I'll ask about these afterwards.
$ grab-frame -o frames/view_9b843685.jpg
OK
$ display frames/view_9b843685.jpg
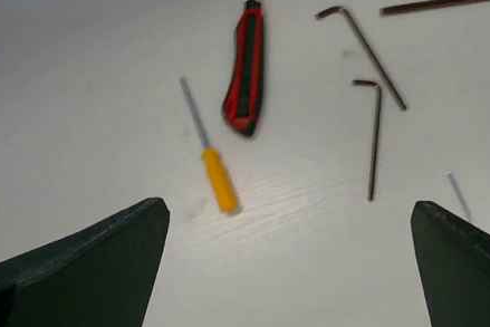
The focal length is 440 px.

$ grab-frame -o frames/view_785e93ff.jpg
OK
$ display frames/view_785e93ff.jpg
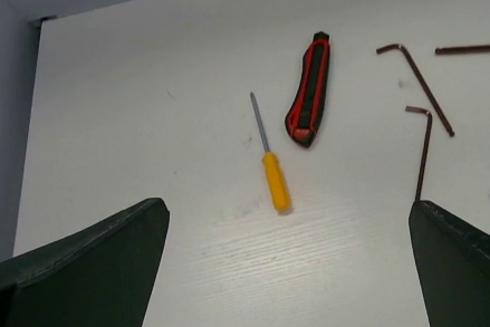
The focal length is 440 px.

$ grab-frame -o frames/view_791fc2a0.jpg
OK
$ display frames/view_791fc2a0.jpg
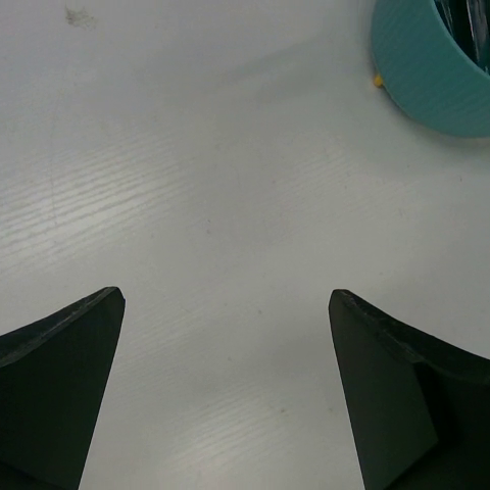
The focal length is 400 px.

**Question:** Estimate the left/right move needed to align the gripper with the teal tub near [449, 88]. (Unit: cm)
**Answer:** 12.6 cm to the right

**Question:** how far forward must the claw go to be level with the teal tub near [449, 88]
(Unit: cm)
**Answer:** 13.7 cm

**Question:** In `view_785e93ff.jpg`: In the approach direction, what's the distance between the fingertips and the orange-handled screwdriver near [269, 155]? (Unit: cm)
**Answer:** 22.8 cm

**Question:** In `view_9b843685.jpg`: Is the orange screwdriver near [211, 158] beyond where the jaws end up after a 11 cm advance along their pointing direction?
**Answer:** yes

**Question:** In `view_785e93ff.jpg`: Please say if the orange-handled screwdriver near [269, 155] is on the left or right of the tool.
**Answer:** left

